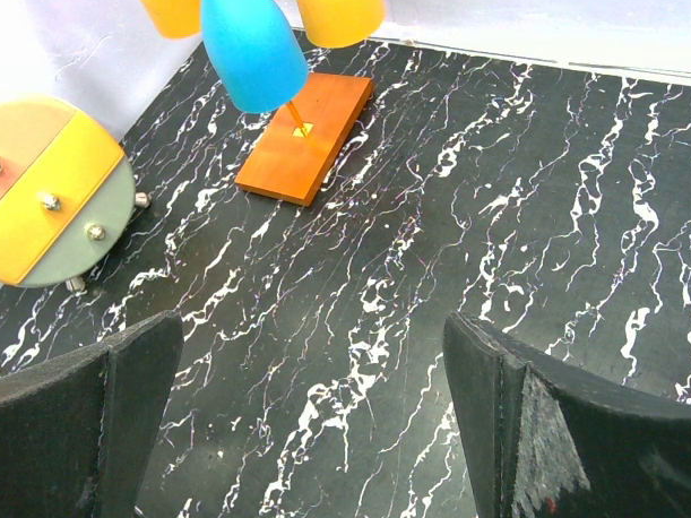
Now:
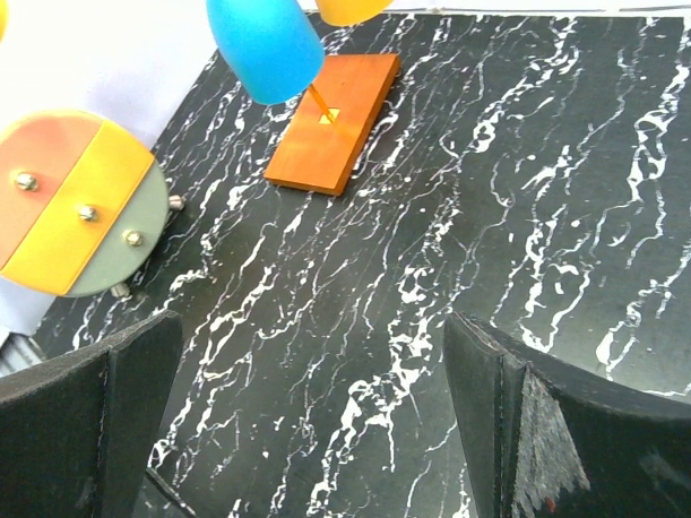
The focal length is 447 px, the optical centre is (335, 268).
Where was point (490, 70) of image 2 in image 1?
[455, 103]
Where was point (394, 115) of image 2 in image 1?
[364, 135]
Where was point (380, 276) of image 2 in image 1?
[343, 285]
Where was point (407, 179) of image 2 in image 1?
[374, 196]
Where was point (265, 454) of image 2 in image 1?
[220, 453]
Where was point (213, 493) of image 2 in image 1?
[163, 493]
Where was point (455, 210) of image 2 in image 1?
[416, 229]
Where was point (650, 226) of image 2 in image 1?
[587, 255]
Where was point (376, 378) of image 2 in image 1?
[334, 382]
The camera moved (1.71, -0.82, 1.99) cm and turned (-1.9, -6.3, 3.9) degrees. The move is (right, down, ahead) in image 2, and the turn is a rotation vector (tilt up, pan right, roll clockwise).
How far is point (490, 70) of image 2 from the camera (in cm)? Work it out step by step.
Match in image 1: (455, 103)
Lens distortion: small
With the camera's turn undone = (455, 103) rotated by (1.9, 6.3, -3.9) degrees = (499, 70)
Parallax in x = 499 − 490 = 9 px, too small to triangulate
Estimated depth ≈ 53.6 cm
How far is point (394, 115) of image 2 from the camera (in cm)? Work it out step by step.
Match in image 1: (364, 135)
Lens distortion: small
With the camera's turn undone = (364, 135) rotated by (1.9, 6.3, -3.9) degrees = (405, 114)
Parallax in x = 405 − 394 = 11 px
Pixels from centre = 405 − 335 = 70 px
Depth = (focal length × move right − pixels from centre × move ahead) ÷ parallax = (447 × 1.71 − 70 × 1.99) ÷ 11 = (764.37 − 139.3) ÷ 11 = 625.07 ÷ 11 = 56.8 cm
